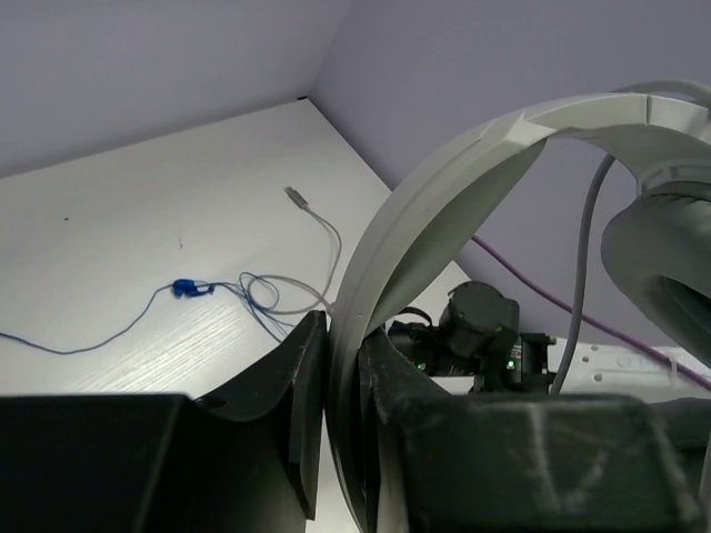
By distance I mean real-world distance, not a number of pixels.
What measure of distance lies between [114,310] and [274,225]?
282 millimetres

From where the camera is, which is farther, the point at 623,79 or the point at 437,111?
the point at 437,111

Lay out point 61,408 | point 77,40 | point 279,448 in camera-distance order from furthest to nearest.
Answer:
1. point 77,40
2. point 279,448
3. point 61,408

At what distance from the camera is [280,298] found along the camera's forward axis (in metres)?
0.670

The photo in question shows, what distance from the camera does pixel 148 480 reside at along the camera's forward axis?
0.032 m

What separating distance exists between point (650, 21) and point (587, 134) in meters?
0.629

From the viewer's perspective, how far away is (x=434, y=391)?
8.1 centimetres

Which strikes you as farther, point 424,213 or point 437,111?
point 437,111

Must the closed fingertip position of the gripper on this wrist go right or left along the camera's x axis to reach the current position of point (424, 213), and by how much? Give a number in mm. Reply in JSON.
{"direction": "right", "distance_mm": 22}

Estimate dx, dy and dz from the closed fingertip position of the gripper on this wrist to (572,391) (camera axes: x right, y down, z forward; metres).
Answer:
(0.229, 0.108, 0.301)

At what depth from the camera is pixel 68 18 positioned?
46.9 cm

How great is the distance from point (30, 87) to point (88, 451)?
0.636 m

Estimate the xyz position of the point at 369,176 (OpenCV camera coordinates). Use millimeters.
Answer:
(22, -204, 920)

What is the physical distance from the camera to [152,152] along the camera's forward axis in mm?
691

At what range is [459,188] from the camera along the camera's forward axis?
0.347 feet

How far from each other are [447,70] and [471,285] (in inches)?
19.52

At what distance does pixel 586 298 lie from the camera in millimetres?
786

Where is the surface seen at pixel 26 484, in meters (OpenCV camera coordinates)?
(-0.023, 0.015, 0.030)

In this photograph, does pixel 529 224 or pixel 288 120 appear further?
pixel 288 120

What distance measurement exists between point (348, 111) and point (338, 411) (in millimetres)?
894

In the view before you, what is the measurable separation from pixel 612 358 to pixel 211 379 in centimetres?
46.7

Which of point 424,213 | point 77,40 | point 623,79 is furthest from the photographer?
point 623,79

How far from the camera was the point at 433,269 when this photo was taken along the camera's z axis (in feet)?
0.408

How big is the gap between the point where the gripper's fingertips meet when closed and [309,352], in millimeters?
45

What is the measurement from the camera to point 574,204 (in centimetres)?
73.2

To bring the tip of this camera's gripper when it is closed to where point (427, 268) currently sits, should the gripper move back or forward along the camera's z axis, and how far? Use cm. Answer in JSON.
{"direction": "back", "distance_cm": 2.7}

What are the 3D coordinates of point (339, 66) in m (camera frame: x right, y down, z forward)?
(-0.040, -0.423, 0.885)
